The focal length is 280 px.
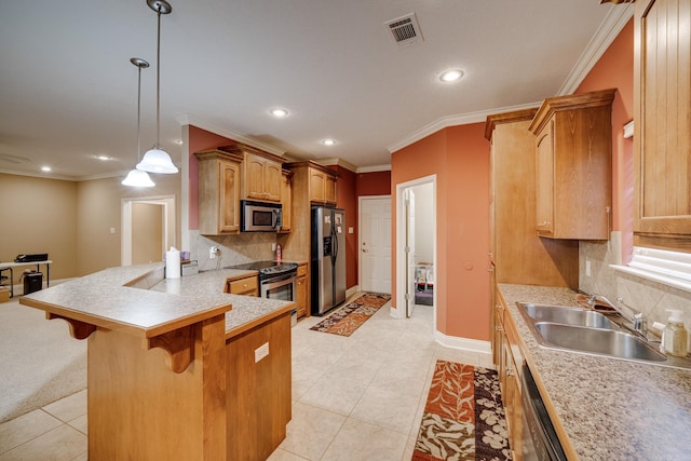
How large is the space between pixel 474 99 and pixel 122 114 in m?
3.89

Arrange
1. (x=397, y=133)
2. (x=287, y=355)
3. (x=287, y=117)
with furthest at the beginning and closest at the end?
(x=397, y=133)
(x=287, y=117)
(x=287, y=355)

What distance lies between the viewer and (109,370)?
4.90 feet

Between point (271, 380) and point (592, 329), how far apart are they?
1.85m

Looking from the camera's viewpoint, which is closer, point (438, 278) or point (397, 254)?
point (438, 278)

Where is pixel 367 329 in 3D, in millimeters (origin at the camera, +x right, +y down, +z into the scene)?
(305, 1370, 3799)

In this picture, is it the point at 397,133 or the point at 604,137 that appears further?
the point at 397,133

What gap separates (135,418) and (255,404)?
0.59 meters

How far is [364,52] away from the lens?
201 centimetres

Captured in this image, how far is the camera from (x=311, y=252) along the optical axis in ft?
14.7

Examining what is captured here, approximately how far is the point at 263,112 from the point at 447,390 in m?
3.31

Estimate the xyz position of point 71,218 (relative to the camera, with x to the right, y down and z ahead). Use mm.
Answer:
(-6873, -298, 6918)

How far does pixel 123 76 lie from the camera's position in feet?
7.69

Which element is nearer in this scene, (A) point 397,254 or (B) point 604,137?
(B) point 604,137

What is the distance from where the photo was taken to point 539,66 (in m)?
2.20

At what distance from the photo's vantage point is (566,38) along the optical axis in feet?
6.10

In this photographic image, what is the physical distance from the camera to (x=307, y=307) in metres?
4.36

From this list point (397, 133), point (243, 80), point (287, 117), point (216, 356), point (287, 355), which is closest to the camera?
point (216, 356)

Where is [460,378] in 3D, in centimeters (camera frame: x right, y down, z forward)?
(108, 139, 258)

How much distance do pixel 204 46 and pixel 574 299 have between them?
319 cm

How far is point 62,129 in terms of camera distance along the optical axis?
11.9 feet

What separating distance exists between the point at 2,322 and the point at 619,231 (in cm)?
716

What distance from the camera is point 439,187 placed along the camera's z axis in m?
3.35
